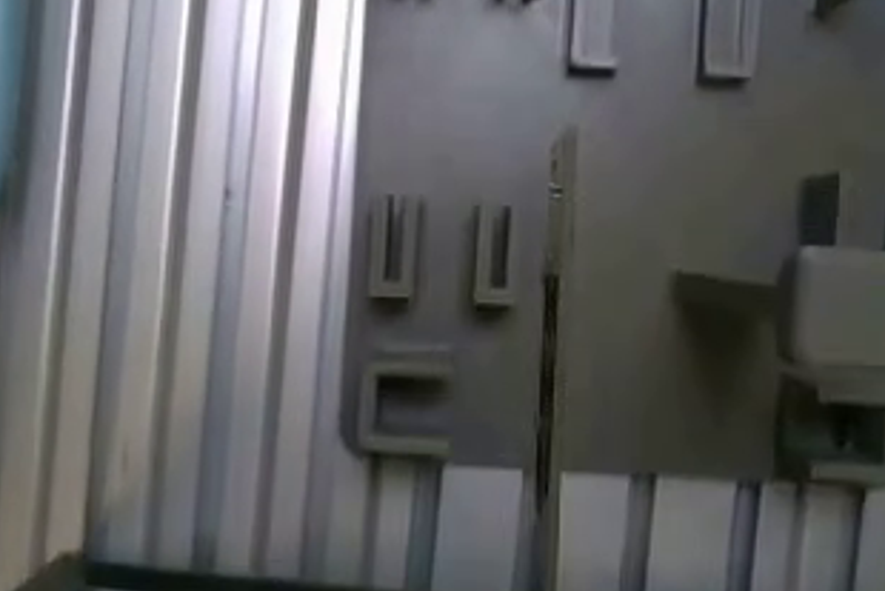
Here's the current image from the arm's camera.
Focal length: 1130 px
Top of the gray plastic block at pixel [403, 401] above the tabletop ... 0.040 meters
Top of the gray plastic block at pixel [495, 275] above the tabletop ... 0.028 meters
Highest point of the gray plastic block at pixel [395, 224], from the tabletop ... 0.030 meters
